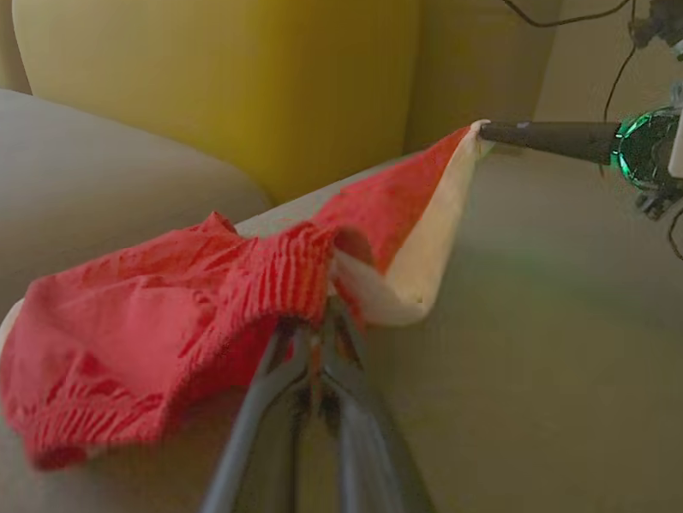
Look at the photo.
Comparing point (146, 203) and point (247, 172), the more distant object is point (247, 172).
distance from point (504, 52) to point (31, 3) is roughly one hundred eleven centimetres
From the camera, point (504, 52) is more distant than point (70, 177) by thirteen centimetres.
Out of point (212, 419) and point (351, 381), closest to the camera is point (351, 381).
Point (31, 3) has a depth from the camera of ninety-five centimetres.
